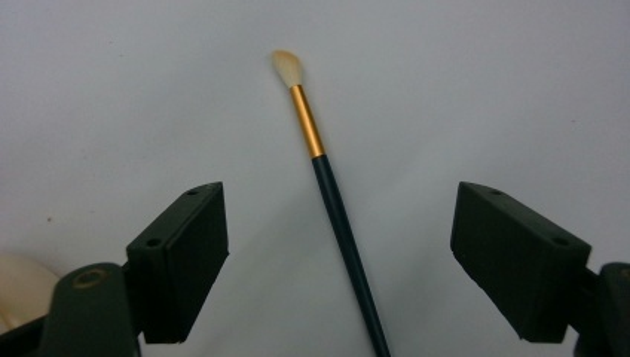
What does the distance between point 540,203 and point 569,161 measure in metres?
0.03

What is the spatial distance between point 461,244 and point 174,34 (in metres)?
0.17

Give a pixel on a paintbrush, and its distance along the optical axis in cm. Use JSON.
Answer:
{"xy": [335, 201], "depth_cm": 15.3}

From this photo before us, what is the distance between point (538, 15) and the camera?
169 millimetres

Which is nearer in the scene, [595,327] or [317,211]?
[595,327]

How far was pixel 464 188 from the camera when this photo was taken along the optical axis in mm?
93

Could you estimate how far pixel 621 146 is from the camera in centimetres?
15.8

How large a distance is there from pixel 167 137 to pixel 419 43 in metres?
0.14

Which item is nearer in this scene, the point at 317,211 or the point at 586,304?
the point at 586,304

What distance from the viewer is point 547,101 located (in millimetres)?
162

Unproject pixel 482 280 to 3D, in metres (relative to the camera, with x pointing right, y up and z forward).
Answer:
(0.045, -0.027, 0.086)

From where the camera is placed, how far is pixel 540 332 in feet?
0.23

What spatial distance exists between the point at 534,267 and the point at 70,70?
8.59 inches

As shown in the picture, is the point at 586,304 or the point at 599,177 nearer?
the point at 586,304

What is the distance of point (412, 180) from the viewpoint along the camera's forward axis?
0.518 feet

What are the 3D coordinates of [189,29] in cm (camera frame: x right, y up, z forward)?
(-6.8, 8.0, 17.2)

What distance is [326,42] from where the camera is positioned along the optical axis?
0.556ft

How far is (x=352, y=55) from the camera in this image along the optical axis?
0.17m
